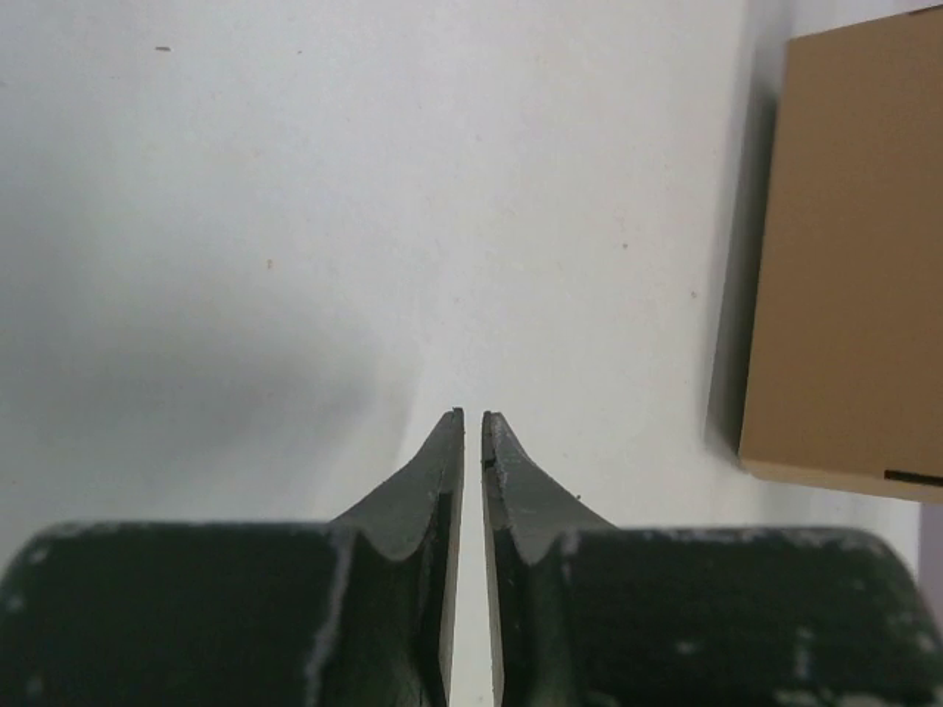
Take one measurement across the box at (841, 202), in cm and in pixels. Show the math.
Actual size ≈ 25.8 cm
Edge pixels: (841, 30), (841, 488)
Size in pixels = 488 - 30 = 458 px
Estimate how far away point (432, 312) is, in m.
0.187
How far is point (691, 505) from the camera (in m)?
0.288
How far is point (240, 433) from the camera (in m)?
0.146
